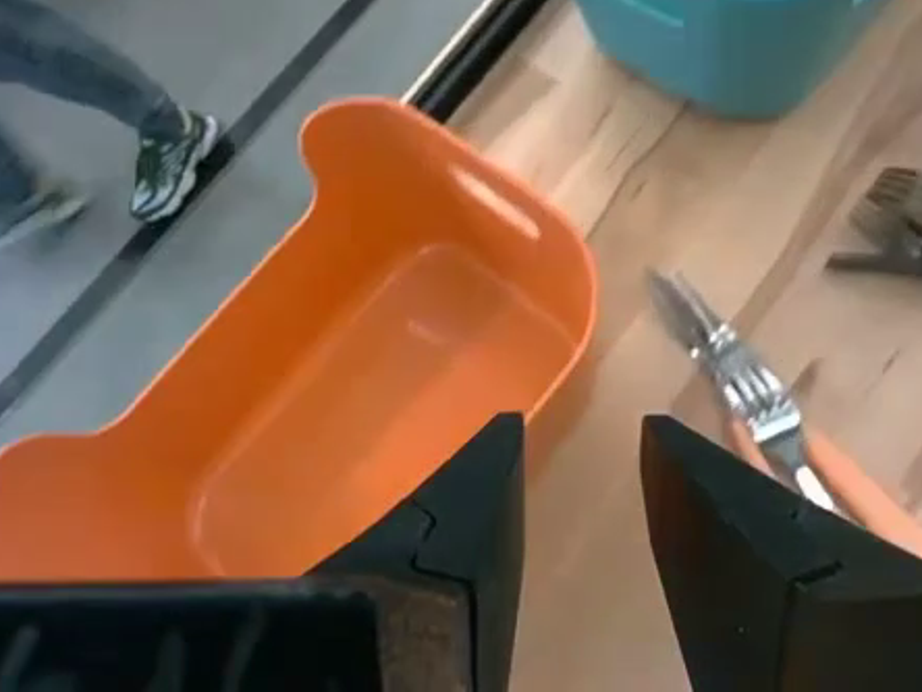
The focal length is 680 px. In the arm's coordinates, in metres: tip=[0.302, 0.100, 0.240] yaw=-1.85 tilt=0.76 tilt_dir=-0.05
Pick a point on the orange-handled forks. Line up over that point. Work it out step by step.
Orange-handled forks: pixel (767, 422)
Going straight down, the gripper lands at: (655, 544)
Offset right in the image ≈ 0.059 m
Offset up in the image ≈ 0.054 m
Image right, in the arm's axes = (cos(yaw), sin(yaw)) = (cos(-1.85), sin(-1.85)) = (-0.276, -0.961)
Image up, in the arm's axes = (-sin(yaw), cos(yaw)) = (0.961, -0.276)
Move = offset right × image right + offset up × image up = 0.059 × (-0.276, -0.961) + 0.054 × (0.961, -0.276) = (0.036, -0.072) m
New position = tip + move = (0.302, 0.100) + (0.036, -0.072) = (0.338, 0.028) m
Length of the move = √(0.036² + (-0.072)²) = 0.080 m
Lined up to begin with (within 0.02 m)? 0.080 ≥ 0.02, so no
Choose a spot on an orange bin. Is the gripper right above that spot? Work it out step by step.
Orange bin: pixel (351, 402)
Going straight down, the gripper lands at: (655, 544)
Offset right in the image ≈ -0.169 m
Offset up in the image ≈ 0.083 m
Image right, in the arm's axes = (cos(yaw), sin(yaw)) = (cos(-1.85), sin(-1.85)) = (-0.276, -0.961)
Image up, in the arm's axes = (-sin(yaw), cos(yaw)) = (0.961, -0.276)
Move = offset right × image right + offset up × image up = -0.169 × (-0.276, -0.961) + 0.083 × (0.961, -0.276) = (0.126, 0.140) m
New position = tip + move = (0.302, 0.100) + (0.126, 0.140) = (0.428, 0.240) m
Length of the move = √(0.126² + 0.140²) = 0.188 m
Lined up (within 0.02 m)? 0.188 ≥ 0.02, so no
